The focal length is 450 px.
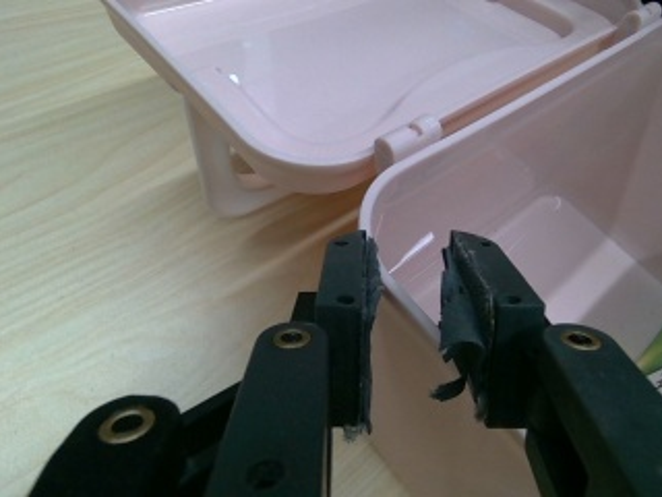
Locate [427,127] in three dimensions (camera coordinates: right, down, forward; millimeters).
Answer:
(24, -31, 111)

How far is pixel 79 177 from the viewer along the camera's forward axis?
0.26 m

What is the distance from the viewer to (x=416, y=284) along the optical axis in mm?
236

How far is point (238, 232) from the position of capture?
9.91 inches

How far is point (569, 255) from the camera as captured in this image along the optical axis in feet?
0.88

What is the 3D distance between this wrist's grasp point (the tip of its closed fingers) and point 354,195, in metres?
0.17

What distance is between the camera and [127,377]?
0.21m

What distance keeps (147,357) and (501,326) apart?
0.18m

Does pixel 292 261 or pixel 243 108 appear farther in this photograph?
pixel 292 261

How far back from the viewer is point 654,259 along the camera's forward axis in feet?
0.84

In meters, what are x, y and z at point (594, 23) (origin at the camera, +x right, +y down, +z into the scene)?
(0.131, -0.112, 0.211)

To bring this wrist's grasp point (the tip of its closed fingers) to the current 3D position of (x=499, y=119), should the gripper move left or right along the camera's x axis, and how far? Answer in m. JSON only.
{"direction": "right", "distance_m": 0.030}

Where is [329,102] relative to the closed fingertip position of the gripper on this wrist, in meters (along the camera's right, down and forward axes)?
(-0.020, -0.065, 0.068)

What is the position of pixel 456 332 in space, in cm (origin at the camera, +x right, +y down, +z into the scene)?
(2.3, 1.5, 8.0)

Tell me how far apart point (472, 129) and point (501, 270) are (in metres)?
0.05

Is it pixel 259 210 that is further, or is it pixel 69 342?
pixel 259 210

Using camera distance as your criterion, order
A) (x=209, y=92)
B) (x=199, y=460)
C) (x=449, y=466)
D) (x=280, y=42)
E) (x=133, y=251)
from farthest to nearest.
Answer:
(x=133, y=251) → (x=280, y=42) → (x=209, y=92) → (x=449, y=466) → (x=199, y=460)

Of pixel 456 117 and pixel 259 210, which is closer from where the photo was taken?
pixel 456 117

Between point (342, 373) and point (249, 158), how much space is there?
0.08 m

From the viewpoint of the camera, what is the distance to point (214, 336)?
220 mm

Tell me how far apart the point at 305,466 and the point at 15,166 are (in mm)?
275

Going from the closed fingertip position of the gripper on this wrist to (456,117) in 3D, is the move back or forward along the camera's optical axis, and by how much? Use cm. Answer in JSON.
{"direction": "forward", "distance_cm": 3.4}

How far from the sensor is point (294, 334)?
0.240 feet

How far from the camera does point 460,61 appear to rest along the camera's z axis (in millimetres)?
202

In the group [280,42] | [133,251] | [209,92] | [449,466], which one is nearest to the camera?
[449,466]

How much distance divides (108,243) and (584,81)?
0.23 meters

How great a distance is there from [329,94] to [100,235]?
0.470 feet
